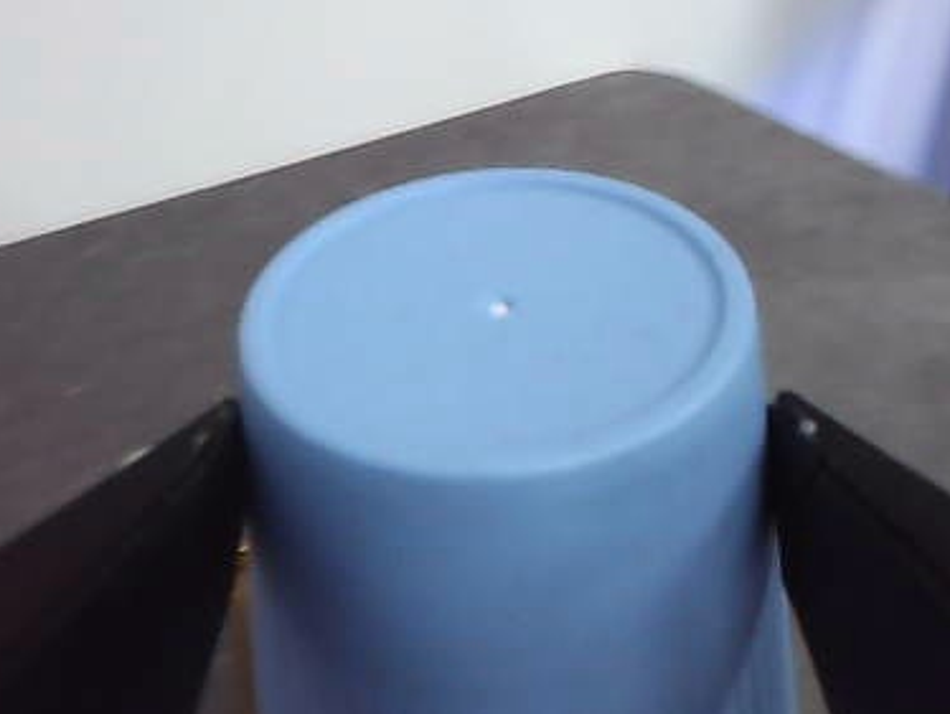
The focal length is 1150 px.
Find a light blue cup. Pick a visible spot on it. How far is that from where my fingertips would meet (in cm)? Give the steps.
Where the fingertips would meet: at (506, 435), depth ≈ 13.3 cm
Light blue cup: at (519, 583), depth ≈ 10.5 cm
Ahead = object depth − fingertip depth = 10.5 − 13.3 = -2.8 cm
Right of the fingertips ≈ 0.1 cm
Down from the fingertips ≈ 0.8 cm
Straight-line distance = √(ahead² + right² + down²) = √((-2.8)² + 0.1² + 0.8²) = 2.9 cm
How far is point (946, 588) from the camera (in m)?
0.090
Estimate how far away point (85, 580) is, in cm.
9.0
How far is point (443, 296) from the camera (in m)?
0.122
